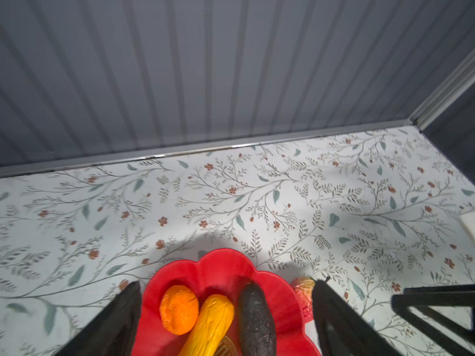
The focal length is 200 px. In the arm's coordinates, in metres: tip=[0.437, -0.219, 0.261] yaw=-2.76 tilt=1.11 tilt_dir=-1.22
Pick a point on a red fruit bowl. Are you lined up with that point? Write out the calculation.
Red fruit bowl: at (222, 272)
Spot straight below the gripper: (214, 323)
Gap right in the image ≈ 0.011 m
Gap up in the image ≈ 0.060 m
Image right, in the arm's axes = (cos(yaw), sin(yaw)) = (cos(-2.76), sin(-2.76)) = (-0.928, -0.372)
Image up, in the arm's axes = (-sin(yaw), cos(yaw)) = (0.372, -0.928)
Move = gap right × image right + gap up × image up = 0.011 × (-0.928, -0.372) + 0.060 × (0.372, -0.928) = (0.012, -0.060) m
Target = tip + move = (0.437, -0.219) + (0.012, -0.060) = (0.449, -0.279) m
Distance to move = √(0.012² + (-0.060)²) = 0.061 m
Lined up (within 0.02 m)? 0.061 ≥ 0.02, so no
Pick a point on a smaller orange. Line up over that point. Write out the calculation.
Smaller orange: at (179, 303)
Spot straight below the gripper: (214, 323)
Gap right in the image ≈ -0.045 m
Gap up in the image ≈ 0.019 m
Image right, in the arm's axes = (cos(yaw), sin(yaw)) = (cos(-2.76), sin(-2.76)) = (-0.928, -0.372)
Image up, in the arm's axes = (-sin(yaw), cos(yaw)) = (0.372, -0.928)
Move = gap right × image right + gap up × image up = -0.045 × (-0.928, -0.372) + 0.019 × (0.372, -0.928) = (0.049, -0.001) m
Target = tip + move = (0.437, -0.219) + (0.049, -0.001) = (0.486, -0.220) m
Distance to move = √(0.049² + (-0.001)²) = 0.049 m
Already lined up (within 0.02 m)? 0.049 ≥ 0.02, so no
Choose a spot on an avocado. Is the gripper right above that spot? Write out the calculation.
Avocado: at (258, 336)
Spot straight below the gripper: (214, 323)
Gap right in the image ≈ 0.054 m
Gap up in the image ≈ -0.013 m
Image right, in the arm's axes = (cos(yaw), sin(yaw)) = (cos(-2.76), sin(-2.76)) = (-0.928, -0.372)
Image up, in the arm's axes = (-sin(yaw), cos(yaw)) = (0.372, -0.928)
Move = gap right × image right + gap up × image up = 0.054 × (-0.928, -0.372) + (-0.013) × (0.372, -0.928) = (-0.055, -0.008) m
Target = tip + move = (0.437, -0.219) + (-0.055, -0.008) = (0.382, -0.227) m
Distance to move = √((-0.055)² + (-0.008)²) = 0.056 m
Lined up (within 0.02 m)? 0.056 ≥ 0.02, so no
